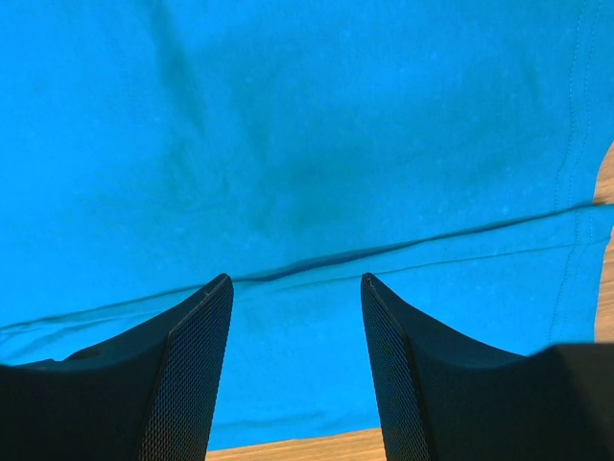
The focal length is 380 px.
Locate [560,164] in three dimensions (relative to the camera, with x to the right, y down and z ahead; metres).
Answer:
(0.127, -0.034, 0.189)

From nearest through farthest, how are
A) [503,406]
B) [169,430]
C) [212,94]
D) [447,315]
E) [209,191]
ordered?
[503,406] < [169,430] < [212,94] < [209,191] < [447,315]

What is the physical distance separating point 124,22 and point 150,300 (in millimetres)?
149

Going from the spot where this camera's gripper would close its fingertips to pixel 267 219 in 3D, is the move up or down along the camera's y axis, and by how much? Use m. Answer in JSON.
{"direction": "up", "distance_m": 0.027}

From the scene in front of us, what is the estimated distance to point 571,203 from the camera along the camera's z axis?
197mm

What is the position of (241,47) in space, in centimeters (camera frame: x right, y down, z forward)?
(-3.1, -8.3, 16.9)

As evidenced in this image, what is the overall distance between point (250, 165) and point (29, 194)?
0.400 ft

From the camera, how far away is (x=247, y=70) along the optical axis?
0.173 m

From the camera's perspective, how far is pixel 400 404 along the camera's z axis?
0.289ft

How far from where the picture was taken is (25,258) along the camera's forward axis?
21.7 centimetres

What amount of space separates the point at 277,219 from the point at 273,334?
0.079 metres

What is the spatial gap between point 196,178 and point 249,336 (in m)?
0.106

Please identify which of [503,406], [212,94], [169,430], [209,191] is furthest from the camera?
[209,191]

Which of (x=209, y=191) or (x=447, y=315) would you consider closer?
(x=209, y=191)

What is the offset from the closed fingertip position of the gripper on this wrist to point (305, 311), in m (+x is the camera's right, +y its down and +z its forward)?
(0.004, 0.028, 0.081)

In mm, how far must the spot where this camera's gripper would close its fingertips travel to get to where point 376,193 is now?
75

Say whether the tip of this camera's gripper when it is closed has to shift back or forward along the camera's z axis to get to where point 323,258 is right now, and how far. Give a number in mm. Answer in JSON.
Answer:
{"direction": "forward", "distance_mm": 65}

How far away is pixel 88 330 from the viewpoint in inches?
9.36

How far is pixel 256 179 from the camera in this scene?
0.640 feet

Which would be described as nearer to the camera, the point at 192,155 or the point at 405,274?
the point at 192,155

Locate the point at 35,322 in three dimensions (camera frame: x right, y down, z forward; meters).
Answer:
(-0.174, 0.057, 0.236)

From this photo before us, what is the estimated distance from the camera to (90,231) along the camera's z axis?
20.9 cm

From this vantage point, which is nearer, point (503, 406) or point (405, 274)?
point (503, 406)

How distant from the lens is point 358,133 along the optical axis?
0.185 m

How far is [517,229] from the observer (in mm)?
203

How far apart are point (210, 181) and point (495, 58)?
14.8cm

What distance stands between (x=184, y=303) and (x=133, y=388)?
0.046 m
